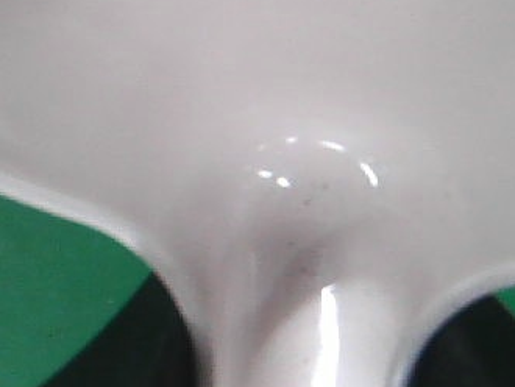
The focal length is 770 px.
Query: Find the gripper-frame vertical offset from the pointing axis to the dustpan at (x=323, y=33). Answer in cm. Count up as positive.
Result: 3.2
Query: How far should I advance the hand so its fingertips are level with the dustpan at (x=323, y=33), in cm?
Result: 2.8
